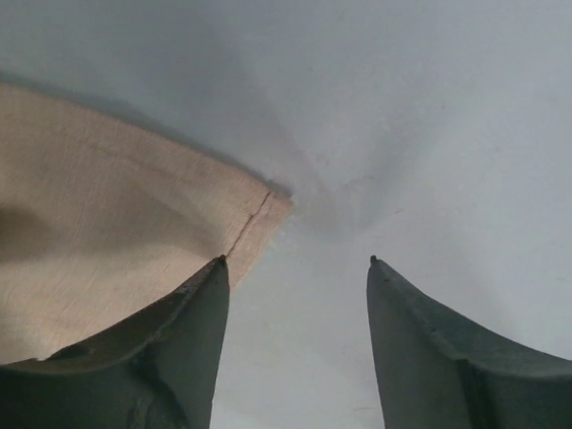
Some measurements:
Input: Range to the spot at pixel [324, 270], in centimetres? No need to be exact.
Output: I'd estimate 17 cm.
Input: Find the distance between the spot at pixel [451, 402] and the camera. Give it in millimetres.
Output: About 64 mm from the camera.
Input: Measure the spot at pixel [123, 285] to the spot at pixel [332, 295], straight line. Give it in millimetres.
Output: About 80 mm apart.
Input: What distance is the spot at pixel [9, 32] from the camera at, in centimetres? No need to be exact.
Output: 11 cm or so.
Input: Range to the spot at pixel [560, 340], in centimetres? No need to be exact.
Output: Close to 22 cm.
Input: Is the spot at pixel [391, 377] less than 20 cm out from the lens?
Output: Yes
